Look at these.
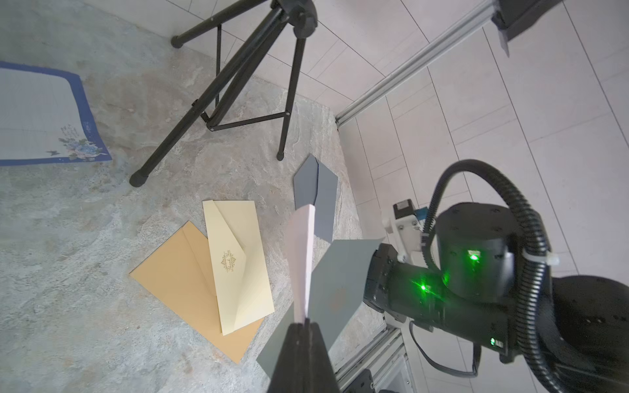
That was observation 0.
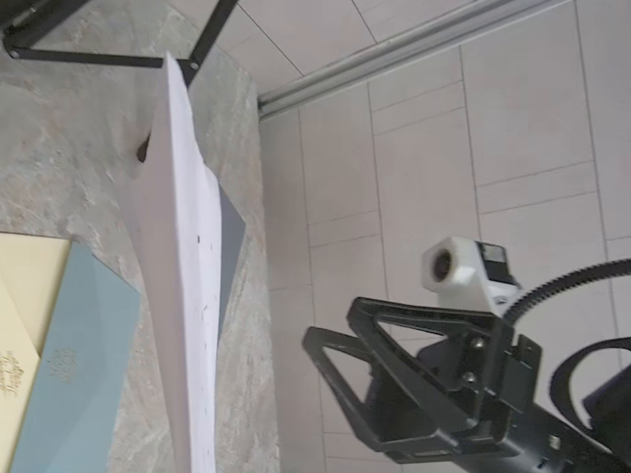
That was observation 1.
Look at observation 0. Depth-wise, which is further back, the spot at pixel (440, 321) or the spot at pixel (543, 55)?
the spot at pixel (543, 55)

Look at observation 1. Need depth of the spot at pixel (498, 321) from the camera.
31.3cm

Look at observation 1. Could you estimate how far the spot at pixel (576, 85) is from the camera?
74.0cm

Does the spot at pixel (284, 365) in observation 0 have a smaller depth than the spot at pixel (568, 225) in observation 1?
yes

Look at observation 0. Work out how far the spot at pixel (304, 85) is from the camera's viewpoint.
65.8cm

